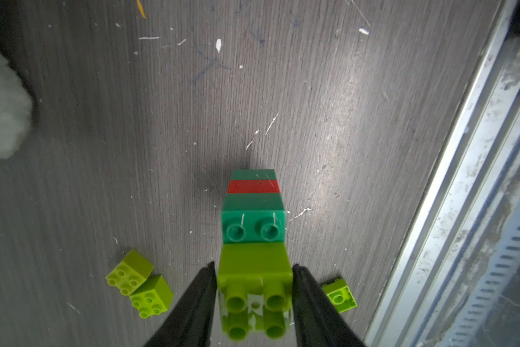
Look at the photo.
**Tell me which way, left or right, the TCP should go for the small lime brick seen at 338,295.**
Going by the photo, right.

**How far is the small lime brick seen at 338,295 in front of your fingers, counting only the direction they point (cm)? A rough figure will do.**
Looks like 7 cm.

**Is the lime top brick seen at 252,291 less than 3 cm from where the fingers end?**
yes

